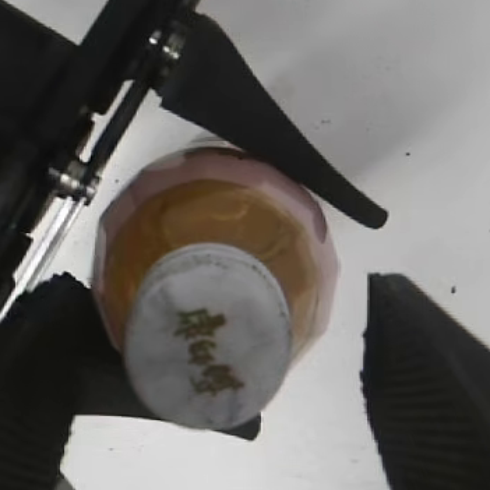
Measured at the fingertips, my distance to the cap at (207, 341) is 15 millimeters.
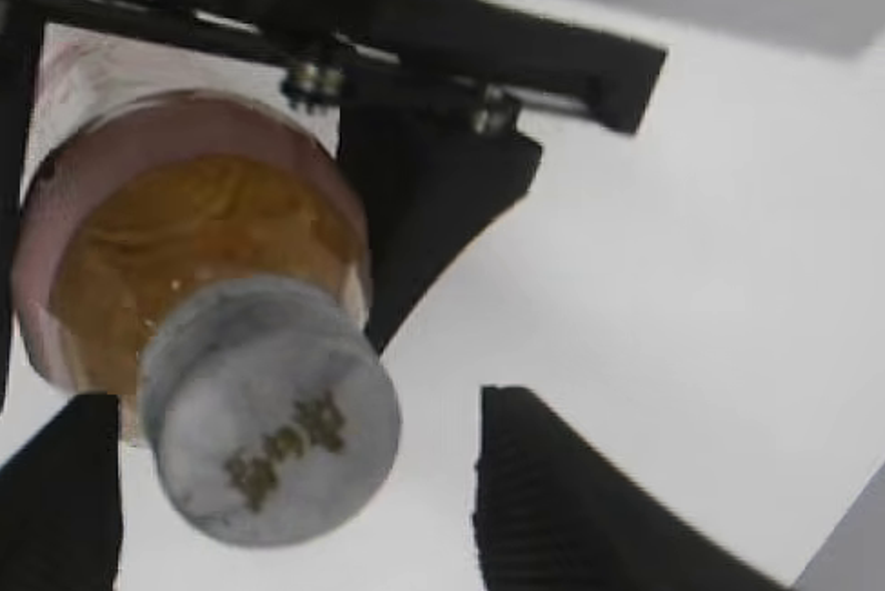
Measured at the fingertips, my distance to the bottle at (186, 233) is 35 millimeters.
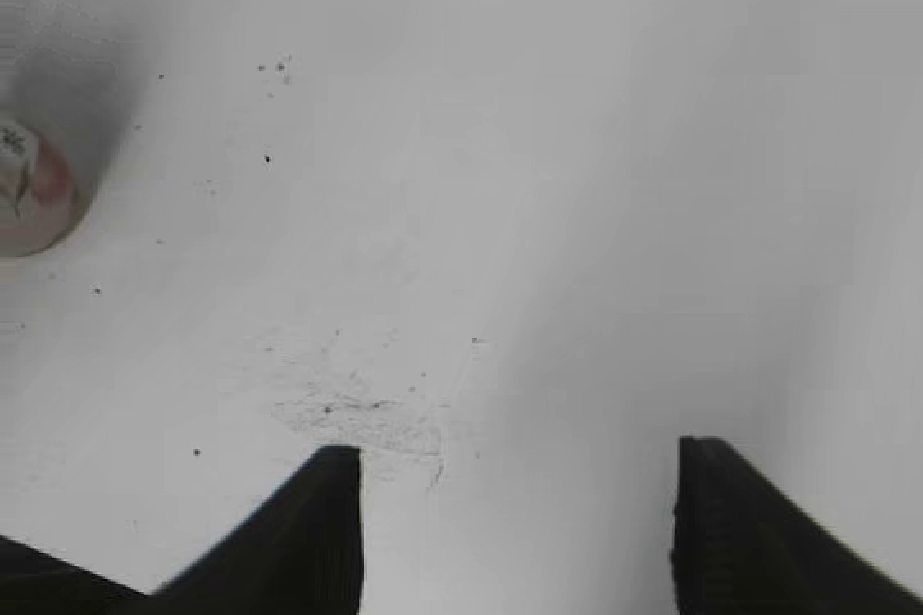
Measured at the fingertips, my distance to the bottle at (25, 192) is 334 millimeters.
